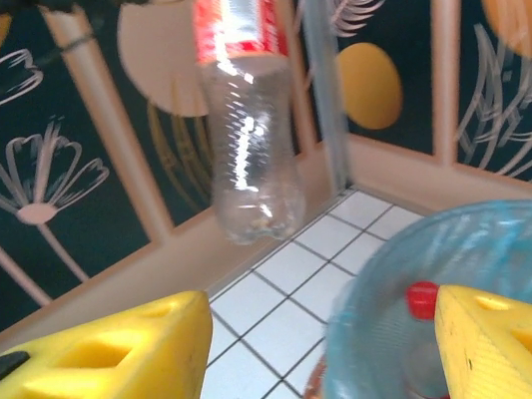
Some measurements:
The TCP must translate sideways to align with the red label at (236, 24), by 4.9cm left.
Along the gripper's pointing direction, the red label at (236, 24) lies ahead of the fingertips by 18.1cm.
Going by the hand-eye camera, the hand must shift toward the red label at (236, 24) up.
